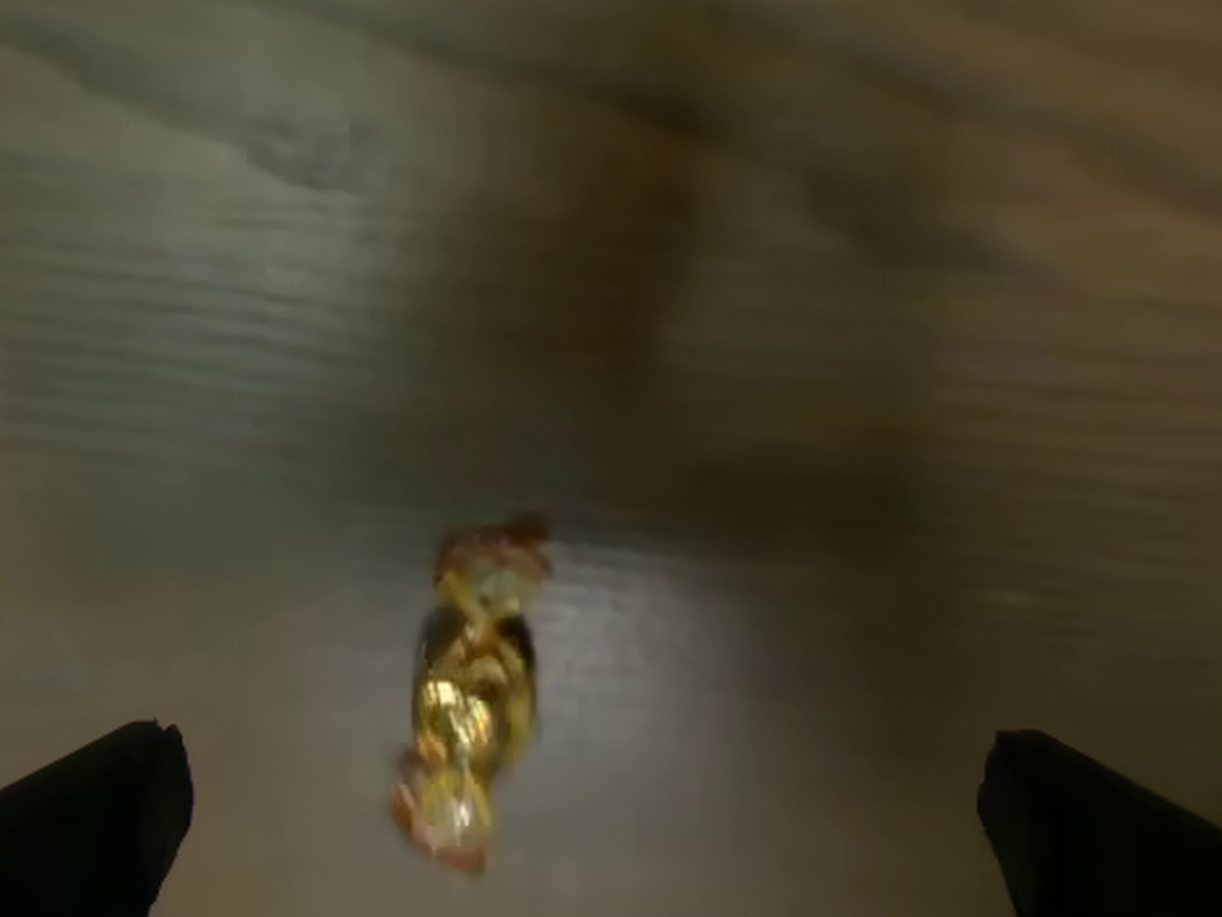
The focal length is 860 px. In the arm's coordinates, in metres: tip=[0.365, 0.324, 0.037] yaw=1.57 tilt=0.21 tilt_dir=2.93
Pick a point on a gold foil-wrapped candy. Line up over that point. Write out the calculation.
Gold foil-wrapped candy: pixel (472, 694)
Going straight down, the gripper lands at: (587, 564)
Offset right in the image ≈ -0.018 m
Offset up in the image ≈ -0.016 m
Image right, in the arm's axes = (cos(yaw), sin(yaw)) = (cos(1.57), sin(1.57)) = (0.001, 1.000)
Image up, in the arm's axes = (-sin(yaw), cos(yaw)) = (-1.000, 0.001)
Move = offset right · image right + offset up · image up = -0.018 · (0.001, 1.000) + (-0.016) · (-1.000, 0.001) = (0.016, -0.018) m
New position = tip + move = (0.365, 0.324) + (0.016, -0.018) = (0.381, 0.306) m
Length of the move = √(0.016² + (-0.018)²) = 0.024 m
Lined up to begin with (within 0.02 m)? 0.024 ≥ 0.02, so no
